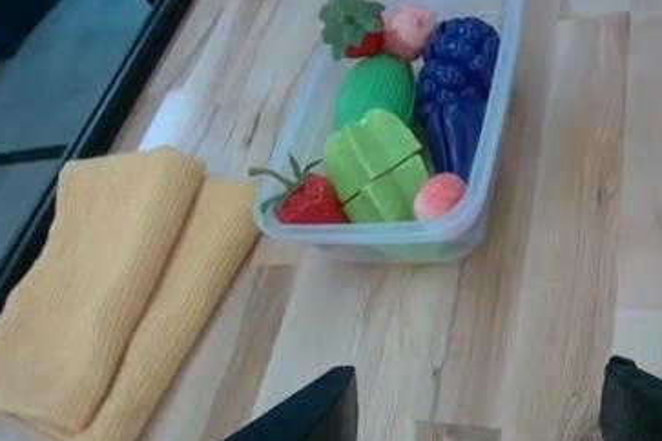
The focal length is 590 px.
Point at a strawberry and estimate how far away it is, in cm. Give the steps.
Location: (310, 206)
Opposite edges: (261, 208), (330, 185)
Apparent size = √((330 - 261)² + (208 - 185)²) = 73 px
Actual size ≈ 3.7 cm
Distance = focal length · actual size / apparent size = 590 · 3.7 / 73 = 29.9 cm
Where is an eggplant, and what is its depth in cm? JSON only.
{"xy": [456, 115], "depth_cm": 30.3}
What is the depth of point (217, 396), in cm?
31.8
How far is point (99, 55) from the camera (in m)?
2.48
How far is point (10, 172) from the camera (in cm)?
225.2
